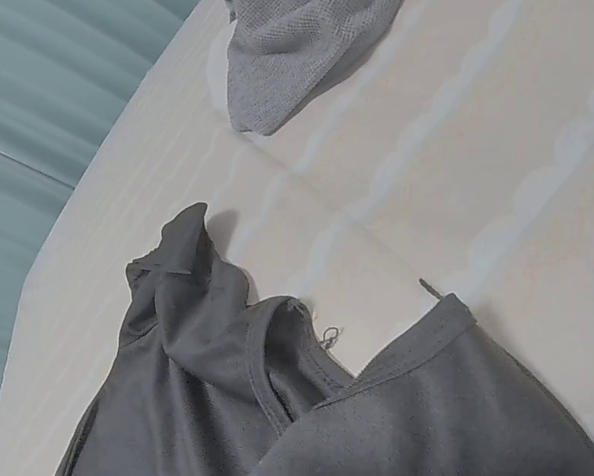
Which is the far one, the surface at (415, 161) or the surface at (86, 148)?
surface at (86, 148)
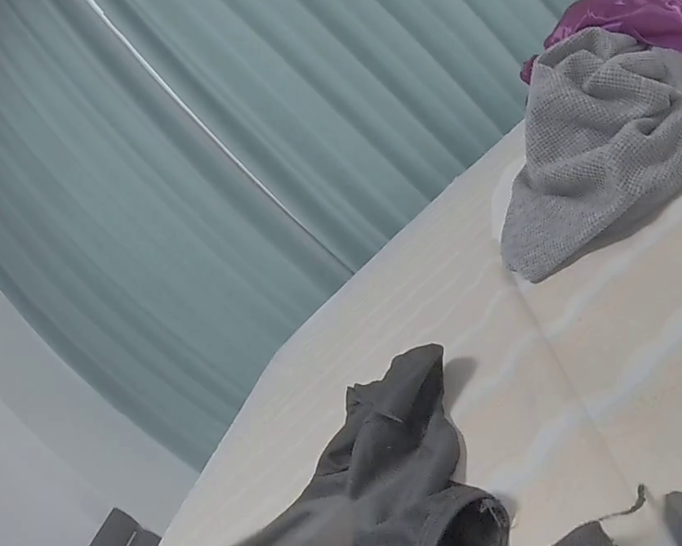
Which is the far one, the surface at (135, 222) or the surface at (432, 126)?
surface at (135, 222)
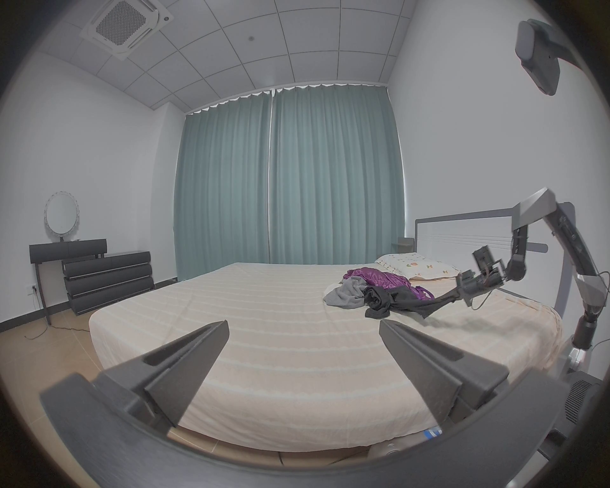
Which is the far one, the surface at (300, 379) or the surface at (291, 343)?
surface at (291, 343)
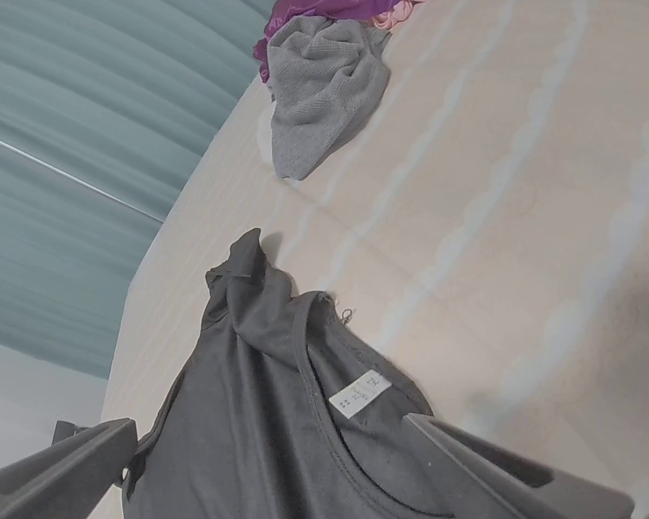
Which is the far one, the surface at (425, 103) or the surface at (228, 43)?
surface at (228, 43)
